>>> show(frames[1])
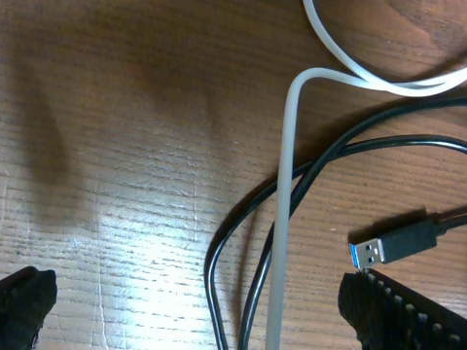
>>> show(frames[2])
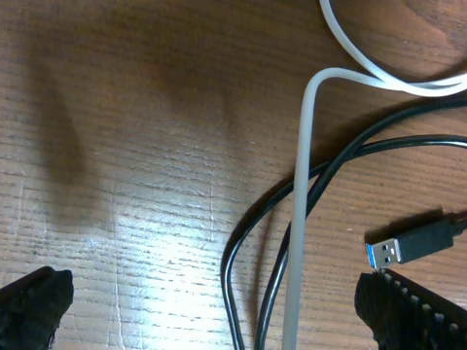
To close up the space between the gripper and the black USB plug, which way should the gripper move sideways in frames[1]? right
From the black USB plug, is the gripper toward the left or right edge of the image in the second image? left
